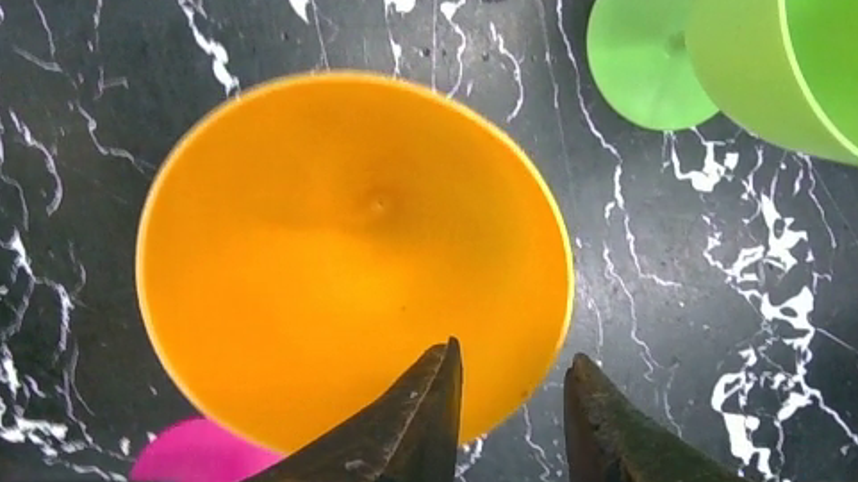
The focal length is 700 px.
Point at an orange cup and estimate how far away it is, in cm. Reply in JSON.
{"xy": [339, 224], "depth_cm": 20.9}
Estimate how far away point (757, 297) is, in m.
0.336
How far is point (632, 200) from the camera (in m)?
0.315
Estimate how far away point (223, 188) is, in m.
0.149
